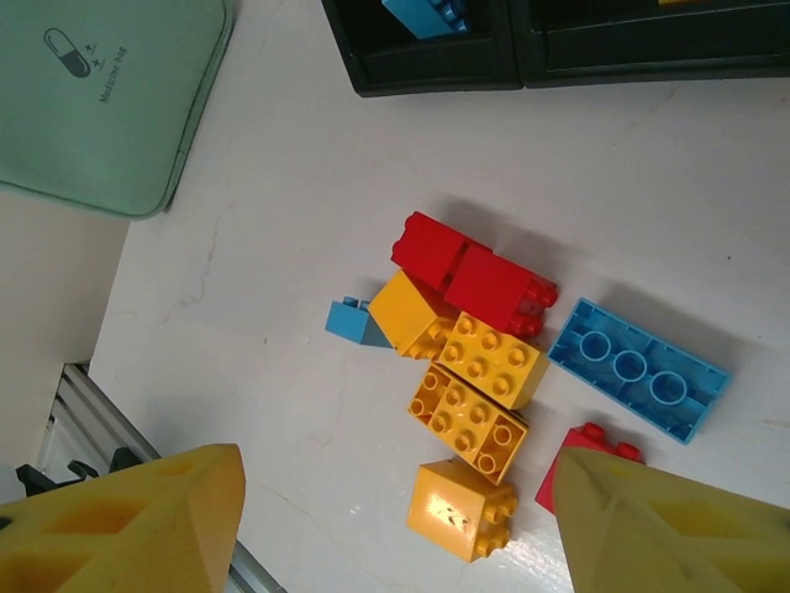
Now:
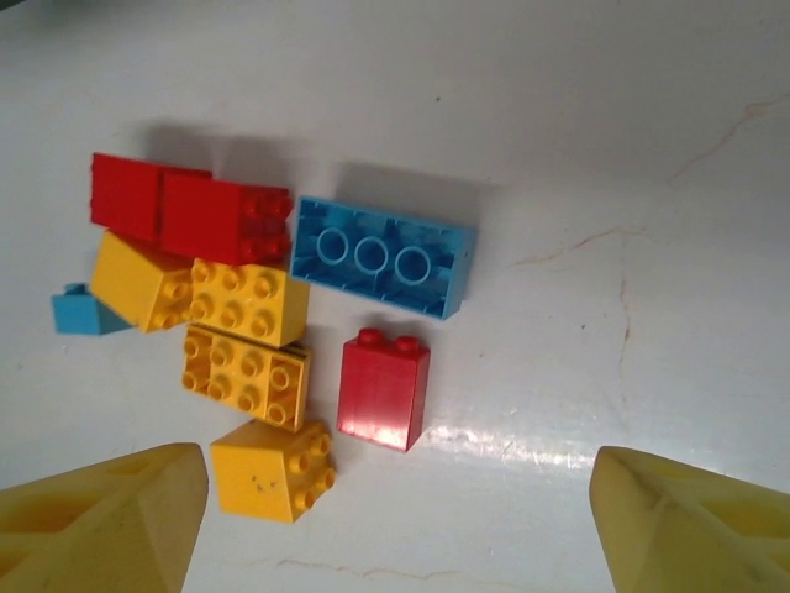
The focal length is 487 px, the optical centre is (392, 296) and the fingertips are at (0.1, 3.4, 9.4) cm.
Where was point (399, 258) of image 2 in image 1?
[656, 377]
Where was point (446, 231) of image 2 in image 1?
[713, 371]
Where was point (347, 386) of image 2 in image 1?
[558, 465]
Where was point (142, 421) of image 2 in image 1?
[350, 422]
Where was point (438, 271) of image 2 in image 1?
[686, 400]
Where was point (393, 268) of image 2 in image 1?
[643, 383]
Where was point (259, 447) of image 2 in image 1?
[463, 485]
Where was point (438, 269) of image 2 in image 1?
[686, 399]
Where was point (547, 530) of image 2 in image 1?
out of view
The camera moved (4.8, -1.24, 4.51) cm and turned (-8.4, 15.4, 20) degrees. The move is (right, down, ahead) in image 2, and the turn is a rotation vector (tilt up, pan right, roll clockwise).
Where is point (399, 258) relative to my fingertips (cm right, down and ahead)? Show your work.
In image 1: (656, 377)
Lens distortion: small
Corrected for the turn = (656, 377) rotated by (8.4, -15.4, -20) degrees = (505, 237)
Shift in x = 505 − 399 = 106 px
Pixels from centre = 505 − 392 = 113 px
Depth = (focal length × move right − pixels from centre × move ahead) / shift = (487 × 4.8 − 113 × 4.51) / 106 = (2337.6 − 509.63) / 106 = 1827.97 / 106 = 17.2 cm
Right of the camera = (x − centre x) × depth / focal length = (399 − 392) × 17.2 / 487 = 0.2 cm
Down from the camera = (y − centre y) × depth / focal length = (258 − 296) × 17.2 / 487 = -1.3 cm
Offset = (right, down, depth) − fingertips = (0.2, -1.3, 17.2) − (0.1, 3.4, 9.4) = (0.1, -4.7, 7.8) cm
Would the fingertips close on that exact spot? no
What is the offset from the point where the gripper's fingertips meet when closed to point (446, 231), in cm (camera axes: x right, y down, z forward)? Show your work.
In image 1: (713, 371)
Lens distortion: small
Corrected for the turn = (713, 371) rotated by (8.4, -15.4, -20) degrees = (547, 216)
Shift in x = 547 − 446 = 101 px
Pixels from centre = 547 − 392 = 155 px
Depth = (focal length × move right − pixels from centre × move ahead) / shift = (487 × 4.8 − 155 × 4.51) / 101 = (2337.6 − 699.05) / 101 = 1638.55 / 101 = 16.2 cm
Right of the camera = (x − centre x) × depth / focal length = (446 − 392) × 16.2 / 487 = 1.8 cm
Down from the camera = (y − centre y) × depth / focal length = (231 − 296) × 16.2 / 487 = -2.2 cm
Offset = (right, down, depth) − fingertips = (1.8, -2.2, 16.2) − (0.1, 3.4, 9.4) = (1.7, -5.6, 6.8) cm
Would the fingertips close on that exact spot? no
